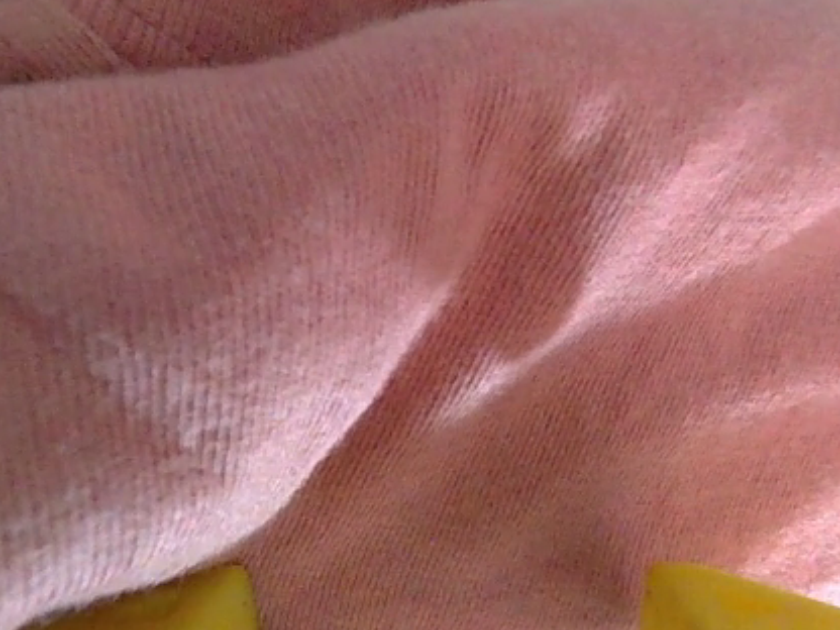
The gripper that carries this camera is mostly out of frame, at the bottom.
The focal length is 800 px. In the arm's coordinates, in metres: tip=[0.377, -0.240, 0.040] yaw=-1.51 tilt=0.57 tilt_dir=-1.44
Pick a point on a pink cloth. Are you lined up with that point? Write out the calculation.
Pink cloth: at (451, 334)
Where the gripper would land: (435, 595)
Offset right in the picture: about 0.005 m
Offset up in the picture: about 0.032 m
Picture right, in the arm's axes = (cos(yaw), sin(yaw)) = (cos(-1.51), sin(-1.51)) = (0.061, -0.998)
Picture up, in the arm's axes = (-sin(yaw), cos(yaw)) = (0.998, 0.061)
Move = offset right * picture right + offset up * picture up = 0.005 * (0.061, -0.998) + 0.032 * (0.998, 0.061) = (0.032, -0.003) m
Goal = tip + move = (0.377, -0.240) + (0.032, -0.003) = (0.409, -0.243) m
Length of the move = sqrt(0.032^2 + (-0.003)^2) = 0.032 m
Lined up (within 0.02 m)? 0.032 >= 0.02, so no
